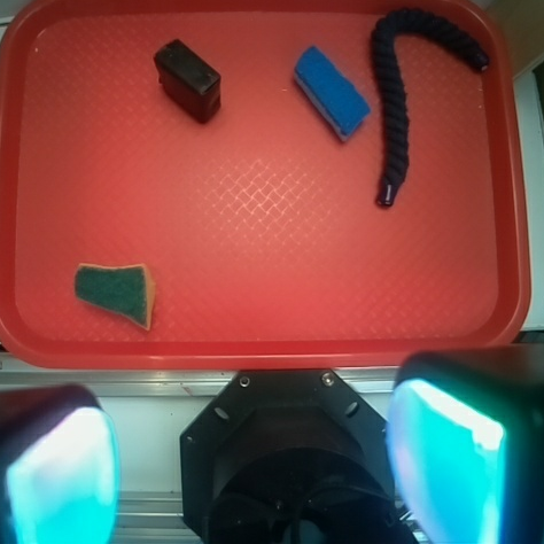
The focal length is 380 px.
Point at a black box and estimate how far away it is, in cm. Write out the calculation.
Pixel: (186, 78)
Edge pixels: (156, 52), (219, 107)
Size in pixels = sqrt((219 - 156)**2 + (107 - 52)**2) = 84 px
True size ~ 5.6 cm
Distance from the camera = focal length * true size / size in pixels = 380 * 5.6 / 84 = 25.3 cm
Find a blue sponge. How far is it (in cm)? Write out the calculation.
Pixel: (329, 92)
Edge pixels: (301, 55), (358, 127)
Size in pixels = sqrt((358 - 301)**2 + (127 - 55)**2) = 92 px
True size ~ 7.2 cm
Distance from the camera = focal length * true size / size in pixels = 380 * 7.2 / 92 = 29.7 cm
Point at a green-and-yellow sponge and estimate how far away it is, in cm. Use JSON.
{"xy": [116, 292], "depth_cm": 26.7}
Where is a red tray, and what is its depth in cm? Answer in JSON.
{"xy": [253, 222], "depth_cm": 28.7}
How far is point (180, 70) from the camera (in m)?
0.25
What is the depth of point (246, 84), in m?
0.29
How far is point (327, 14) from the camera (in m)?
0.30
